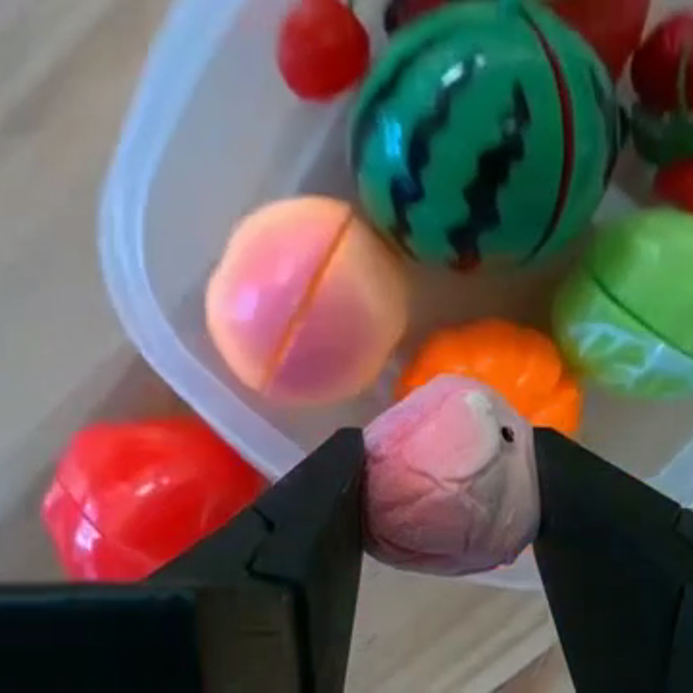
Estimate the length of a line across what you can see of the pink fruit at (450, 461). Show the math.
Physical span ≈ 3.1 cm
Opposite edges: (447, 376), (455, 574)
Span in the image = √((455 - 447)² + (574 - 376)²) = 198 px
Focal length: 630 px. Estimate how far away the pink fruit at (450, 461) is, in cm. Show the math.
Distance from the camera = focal length · physical span / span in the image = 630 · 3.1 / 198 = 9.9 cm
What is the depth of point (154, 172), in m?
0.184
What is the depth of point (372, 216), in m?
0.148
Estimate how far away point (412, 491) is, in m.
0.092
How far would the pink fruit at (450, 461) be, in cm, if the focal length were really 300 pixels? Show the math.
Distance from the camera = focal length · physical span / span in the image = 300 · 3.1 / 198 = 4.7 cm
